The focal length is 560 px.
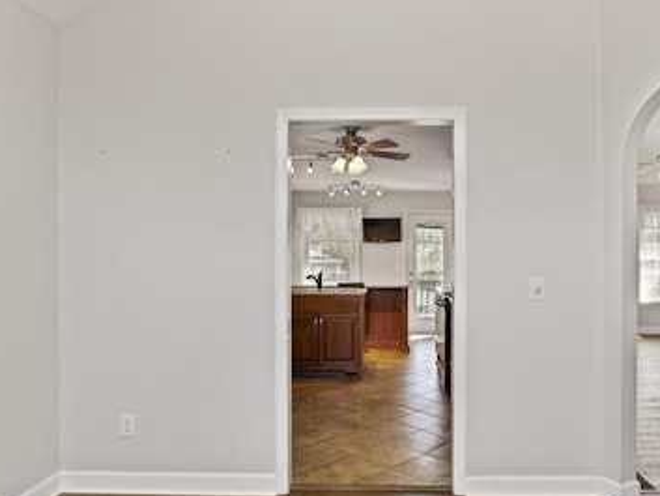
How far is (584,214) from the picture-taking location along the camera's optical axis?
285 centimetres

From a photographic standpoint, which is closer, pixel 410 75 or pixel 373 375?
pixel 410 75

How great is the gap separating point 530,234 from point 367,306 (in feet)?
17.6

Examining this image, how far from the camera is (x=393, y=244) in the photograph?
380 inches

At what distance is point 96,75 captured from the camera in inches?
127

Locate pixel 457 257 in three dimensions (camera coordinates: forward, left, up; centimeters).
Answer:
(297, -70, -5)

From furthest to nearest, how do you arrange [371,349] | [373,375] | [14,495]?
[371,349]
[373,375]
[14,495]

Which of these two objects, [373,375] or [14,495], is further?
[373,375]

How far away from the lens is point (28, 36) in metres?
3.04

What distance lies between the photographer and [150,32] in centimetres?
320

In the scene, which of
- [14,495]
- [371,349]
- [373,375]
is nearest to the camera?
[14,495]

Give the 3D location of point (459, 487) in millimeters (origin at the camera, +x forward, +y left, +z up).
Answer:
(2914, -703, -1294)

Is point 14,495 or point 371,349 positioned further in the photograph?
point 371,349

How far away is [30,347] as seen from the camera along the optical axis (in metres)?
3.03

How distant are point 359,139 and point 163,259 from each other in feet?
9.21

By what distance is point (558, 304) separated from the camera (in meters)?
2.87

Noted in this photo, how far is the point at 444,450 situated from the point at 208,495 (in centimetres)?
152

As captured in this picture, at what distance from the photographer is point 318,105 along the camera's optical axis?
3.08 meters

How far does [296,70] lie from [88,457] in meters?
2.41

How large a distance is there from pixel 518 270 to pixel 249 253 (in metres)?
1.46

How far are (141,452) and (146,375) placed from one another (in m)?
0.42

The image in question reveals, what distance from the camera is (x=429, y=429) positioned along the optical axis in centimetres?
412

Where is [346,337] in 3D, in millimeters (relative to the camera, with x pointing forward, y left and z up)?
(6002, -205, -971)
